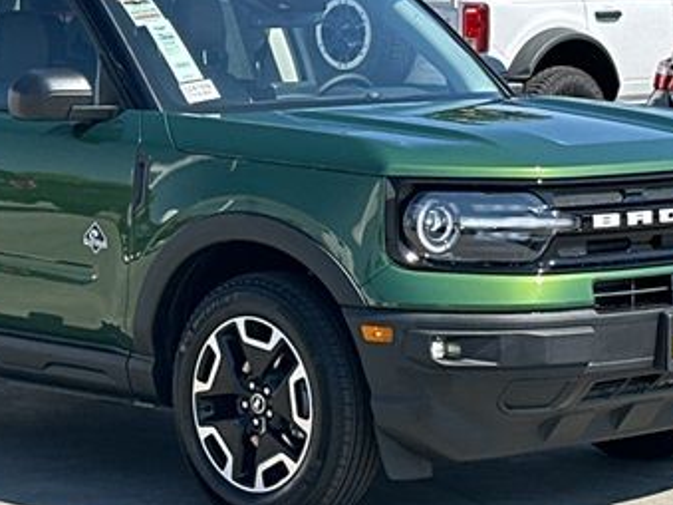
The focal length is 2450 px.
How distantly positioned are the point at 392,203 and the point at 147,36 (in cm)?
135

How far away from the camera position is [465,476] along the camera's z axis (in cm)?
826

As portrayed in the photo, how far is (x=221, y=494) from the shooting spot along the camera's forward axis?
7.52m

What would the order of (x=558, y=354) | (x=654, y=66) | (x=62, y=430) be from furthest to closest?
1. (x=654, y=66)
2. (x=62, y=430)
3. (x=558, y=354)

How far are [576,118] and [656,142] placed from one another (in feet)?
1.30

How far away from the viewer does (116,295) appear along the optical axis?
308 inches

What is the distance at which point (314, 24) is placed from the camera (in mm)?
8452

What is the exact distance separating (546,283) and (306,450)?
875mm

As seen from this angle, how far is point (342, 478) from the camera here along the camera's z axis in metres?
7.23

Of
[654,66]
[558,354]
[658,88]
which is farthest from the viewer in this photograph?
[654,66]

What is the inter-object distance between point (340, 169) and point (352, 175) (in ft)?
0.18

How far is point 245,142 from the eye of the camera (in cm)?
753

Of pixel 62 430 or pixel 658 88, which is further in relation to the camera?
pixel 658 88

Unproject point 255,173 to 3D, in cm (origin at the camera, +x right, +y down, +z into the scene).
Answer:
(-25, -24, 745)

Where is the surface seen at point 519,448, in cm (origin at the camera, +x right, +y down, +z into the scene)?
(54, 57, 725)

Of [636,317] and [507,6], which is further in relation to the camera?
[507,6]

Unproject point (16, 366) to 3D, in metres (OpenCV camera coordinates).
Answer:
(-1.07, 0.38, 8.20)

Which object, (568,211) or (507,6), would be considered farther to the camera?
(507,6)

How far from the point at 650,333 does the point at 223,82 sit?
171 centimetres

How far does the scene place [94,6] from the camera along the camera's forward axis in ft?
26.5

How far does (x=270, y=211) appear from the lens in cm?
737

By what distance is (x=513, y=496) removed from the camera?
7961mm

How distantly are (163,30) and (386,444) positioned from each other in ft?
5.72
